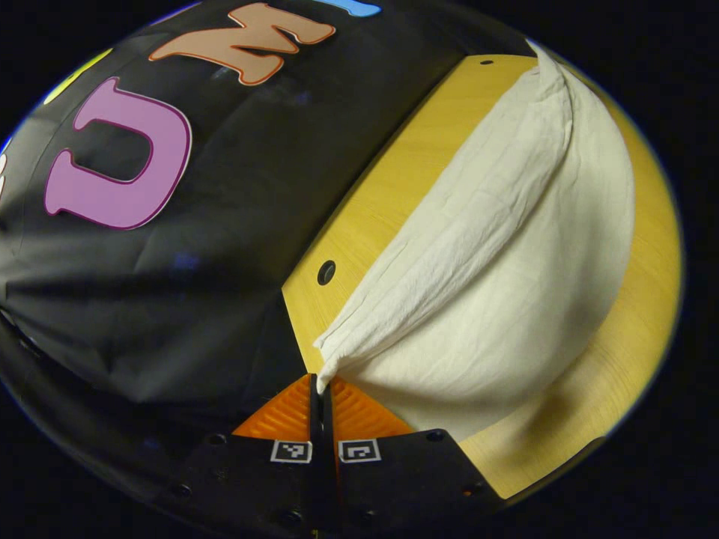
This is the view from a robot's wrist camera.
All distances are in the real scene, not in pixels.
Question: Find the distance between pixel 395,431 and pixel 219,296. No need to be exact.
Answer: roughly 48 cm

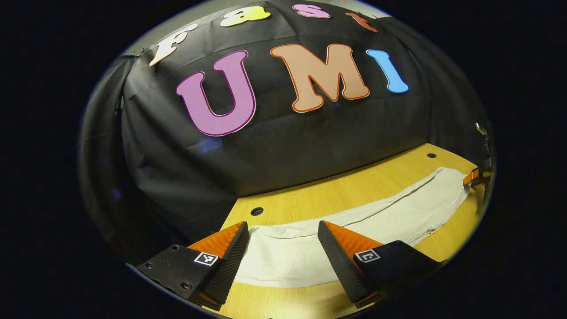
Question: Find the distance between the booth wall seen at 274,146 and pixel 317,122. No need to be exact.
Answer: roughly 17 cm

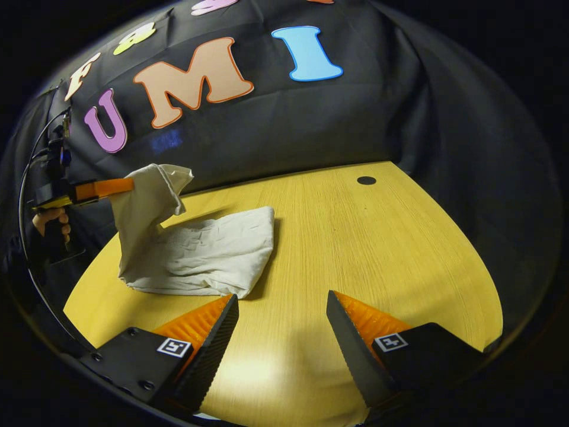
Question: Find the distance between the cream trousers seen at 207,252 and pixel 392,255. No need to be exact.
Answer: roughly 35 cm

